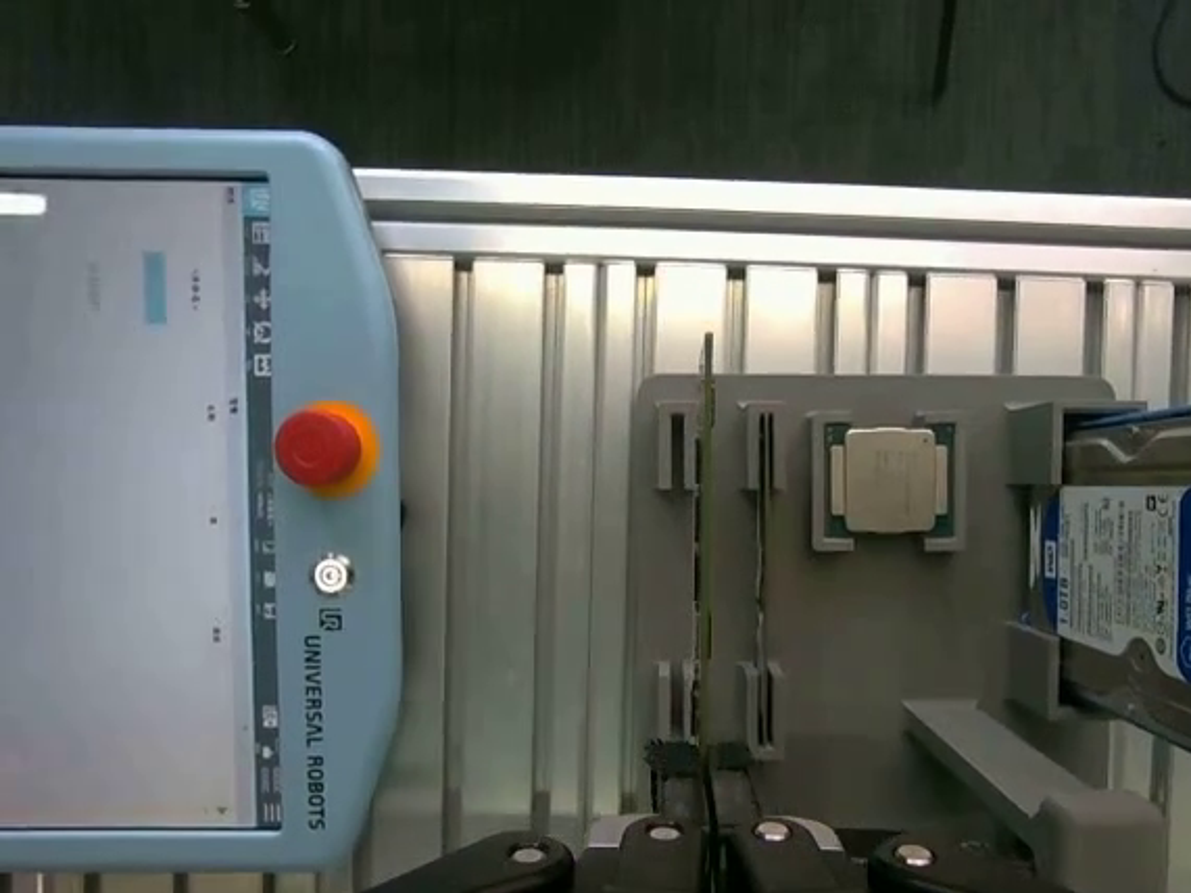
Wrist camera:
Real-world size check: the red button or the square silver processor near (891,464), which is smaller?
Answer: red button
To get to the square silver processor, must the red button move right or left in the picture?
Answer: right
